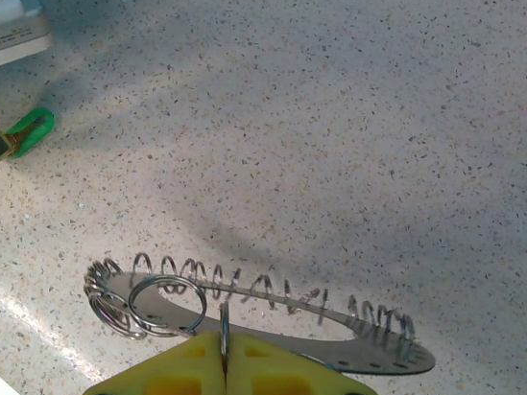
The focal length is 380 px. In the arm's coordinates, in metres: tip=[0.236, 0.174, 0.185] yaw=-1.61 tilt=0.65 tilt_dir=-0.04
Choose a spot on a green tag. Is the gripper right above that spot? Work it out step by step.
Green tag: pixel (33, 132)
Spot straight below the gripper: (225, 310)
Offset right in the picture ≈ -0.142 m
Offset up in the picture ≈ 0.129 m
Picture right, in the arm's axes = (cos(yaw), sin(yaw)) = (cos(-1.61), sin(-1.61)) = (-0.039, -0.999)
Picture up, in the arm's axes = (-sin(yaw), cos(yaw)) = (0.999, -0.039)
Move = offset right × picture right + offset up × picture up = -0.142 × (-0.039, -0.999) + 0.129 × (0.999, -0.039) = (0.134, 0.137) m
Goal = tip + move = (0.236, 0.174) + (0.134, 0.137) = (0.370, 0.311) m
Length of the move = √(0.134² + 0.137²) = 0.192 m
Lined up (within 0.02 m)? 0.192 ≥ 0.02, so no
